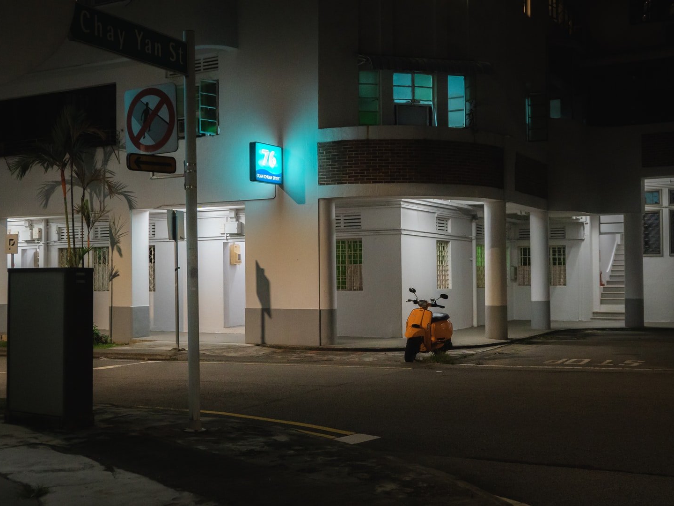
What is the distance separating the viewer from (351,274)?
21822 millimetres

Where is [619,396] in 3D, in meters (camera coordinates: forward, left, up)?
(11.26, -3.93, -1.99)

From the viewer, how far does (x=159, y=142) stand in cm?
897

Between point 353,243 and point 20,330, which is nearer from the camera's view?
point 20,330

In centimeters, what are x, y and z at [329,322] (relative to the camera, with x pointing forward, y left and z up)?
(1944, 18, -167)

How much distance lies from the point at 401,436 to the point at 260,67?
13306 millimetres

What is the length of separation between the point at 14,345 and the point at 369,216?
13.5 meters

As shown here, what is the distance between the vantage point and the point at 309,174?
19601mm

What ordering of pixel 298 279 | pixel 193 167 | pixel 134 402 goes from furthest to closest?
pixel 298 279 → pixel 134 402 → pixel 193 167

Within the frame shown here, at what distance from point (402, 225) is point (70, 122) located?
354 inches

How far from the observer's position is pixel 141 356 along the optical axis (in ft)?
60.6

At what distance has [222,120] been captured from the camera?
20548 mm

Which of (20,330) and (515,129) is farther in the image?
(515,129)

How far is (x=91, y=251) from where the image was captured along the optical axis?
2454 cm

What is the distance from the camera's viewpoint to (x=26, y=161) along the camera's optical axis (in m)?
21.7

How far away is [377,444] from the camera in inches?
333

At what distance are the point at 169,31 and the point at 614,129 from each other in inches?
555

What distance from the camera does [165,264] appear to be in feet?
80.2

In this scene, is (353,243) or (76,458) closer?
(76,458)

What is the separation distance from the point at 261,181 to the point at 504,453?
12.2 meters

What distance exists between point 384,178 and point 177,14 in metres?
6.84

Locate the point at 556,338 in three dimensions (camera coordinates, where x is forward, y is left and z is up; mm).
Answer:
(22164, -6033, -2333)

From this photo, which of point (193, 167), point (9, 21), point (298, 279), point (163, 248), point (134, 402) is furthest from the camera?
point (163, 248)
